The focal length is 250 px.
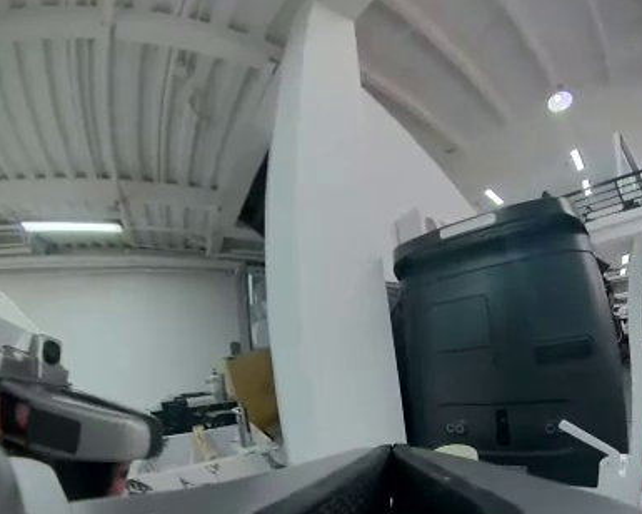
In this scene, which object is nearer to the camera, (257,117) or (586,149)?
(257,117)

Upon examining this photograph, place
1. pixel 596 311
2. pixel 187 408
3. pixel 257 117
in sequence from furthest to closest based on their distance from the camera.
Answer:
pixel 257 117, pixel 187 408, pixel 596 311

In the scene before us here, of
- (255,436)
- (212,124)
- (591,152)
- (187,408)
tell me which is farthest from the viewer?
(591,152)

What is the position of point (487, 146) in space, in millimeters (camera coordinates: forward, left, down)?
(4607, -3337, -2586)

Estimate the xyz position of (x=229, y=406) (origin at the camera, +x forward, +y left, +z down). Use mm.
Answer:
(1321, 577, 819)

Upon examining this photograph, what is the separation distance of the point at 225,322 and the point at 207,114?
110.16 inches

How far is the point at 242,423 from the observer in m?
0.787

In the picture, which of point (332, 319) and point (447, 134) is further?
point (447, 134)

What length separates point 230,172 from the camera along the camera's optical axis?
2.273 metres

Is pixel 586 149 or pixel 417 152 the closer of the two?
pixel 417 152

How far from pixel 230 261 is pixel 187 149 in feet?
6.039

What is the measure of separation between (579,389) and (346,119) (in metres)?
0.948

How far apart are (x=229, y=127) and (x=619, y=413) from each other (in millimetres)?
2709

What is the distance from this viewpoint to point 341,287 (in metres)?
0.570

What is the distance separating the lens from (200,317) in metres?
3.697

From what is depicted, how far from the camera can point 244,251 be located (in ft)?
12.242

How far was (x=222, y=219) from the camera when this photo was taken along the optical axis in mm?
2930

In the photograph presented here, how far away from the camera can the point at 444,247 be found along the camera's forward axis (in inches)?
21.14

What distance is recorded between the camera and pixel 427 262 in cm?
59.3

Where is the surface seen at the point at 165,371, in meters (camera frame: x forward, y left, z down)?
(3.228, 2.253, 1.437)

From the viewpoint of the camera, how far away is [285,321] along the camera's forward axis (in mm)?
574

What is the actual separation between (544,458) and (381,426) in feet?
1.243

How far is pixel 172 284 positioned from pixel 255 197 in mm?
2064
